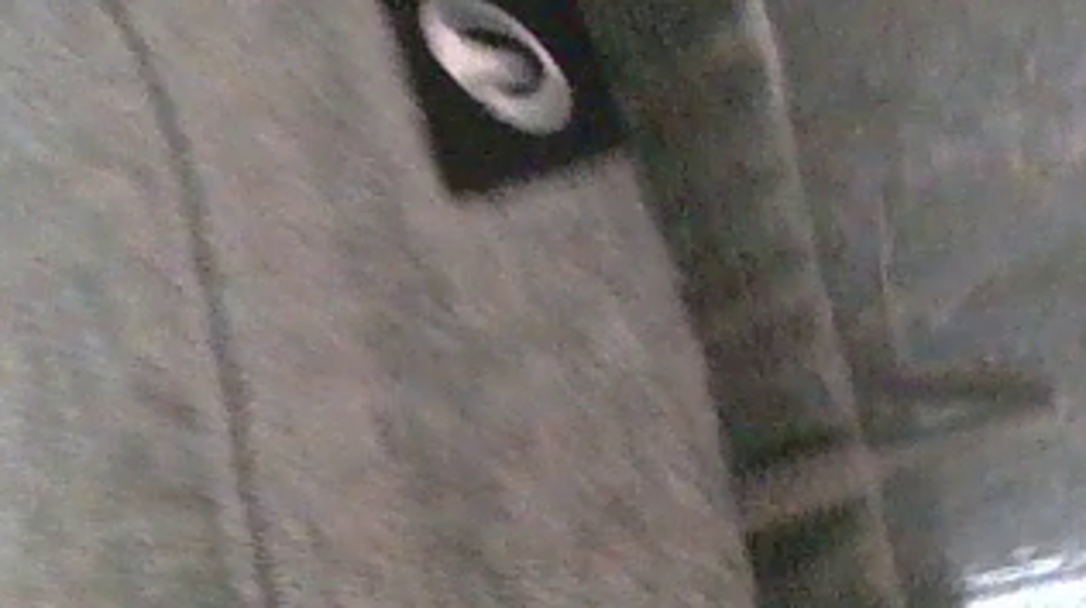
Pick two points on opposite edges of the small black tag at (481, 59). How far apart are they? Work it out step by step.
True span ~ 1.8 cm
Edge pixels: (412, 82), (582, 26)
Span in pixels = sqrt((582 - 412)**2 + (82 - 26)**2) = 179 px
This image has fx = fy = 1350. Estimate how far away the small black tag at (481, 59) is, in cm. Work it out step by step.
Depth = focal length * true span / span in pixels = 1350 * 1.8 / 179 = 13.6 cm
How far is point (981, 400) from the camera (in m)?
0.139
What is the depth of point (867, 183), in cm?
13.3
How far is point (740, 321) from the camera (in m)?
0.142
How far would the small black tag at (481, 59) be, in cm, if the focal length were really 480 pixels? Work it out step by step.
Depth = focal length * true span / span in pixels = 480 * 1.8 / 179 = 4.8 cm
